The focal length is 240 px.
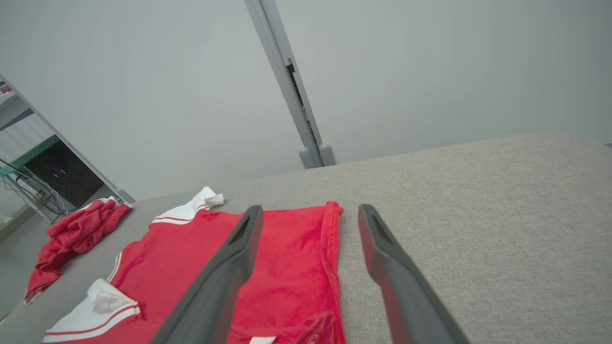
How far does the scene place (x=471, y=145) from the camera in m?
0.362

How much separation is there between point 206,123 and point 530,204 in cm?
80.8

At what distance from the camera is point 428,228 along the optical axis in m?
0.262

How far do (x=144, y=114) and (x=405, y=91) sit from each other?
828 mm

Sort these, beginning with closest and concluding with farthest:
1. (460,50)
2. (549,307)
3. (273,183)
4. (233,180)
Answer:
1. (549,307)
2. (273,183)
3. (460,50)
4. (233,180)

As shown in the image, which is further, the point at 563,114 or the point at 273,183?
the point at 563,114

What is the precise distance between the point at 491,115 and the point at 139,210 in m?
0.910

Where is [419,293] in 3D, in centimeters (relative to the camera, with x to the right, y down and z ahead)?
(3.3, 3.0, 6.7)

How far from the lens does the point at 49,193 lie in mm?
1624

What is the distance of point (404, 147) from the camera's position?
69.2 centimetres

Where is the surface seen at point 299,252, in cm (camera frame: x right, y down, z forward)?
(-0.8, 7.3, 27.4)

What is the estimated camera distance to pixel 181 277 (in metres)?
0.318

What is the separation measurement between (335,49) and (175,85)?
48.7 centimetres

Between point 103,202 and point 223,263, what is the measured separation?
0.646 m

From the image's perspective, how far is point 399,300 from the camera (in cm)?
6.7

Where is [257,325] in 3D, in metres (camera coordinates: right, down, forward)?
(-0.046, 0.131, 0.226)

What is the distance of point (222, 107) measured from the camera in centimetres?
72.4

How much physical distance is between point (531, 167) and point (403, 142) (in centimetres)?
41.3

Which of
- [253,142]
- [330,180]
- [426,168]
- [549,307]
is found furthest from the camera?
[253,142]

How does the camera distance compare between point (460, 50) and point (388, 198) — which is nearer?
point (388, 198)

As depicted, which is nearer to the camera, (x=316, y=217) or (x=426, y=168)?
(x=316, y=217)

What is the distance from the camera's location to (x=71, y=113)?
0.846 m

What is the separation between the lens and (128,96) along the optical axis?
756 mm
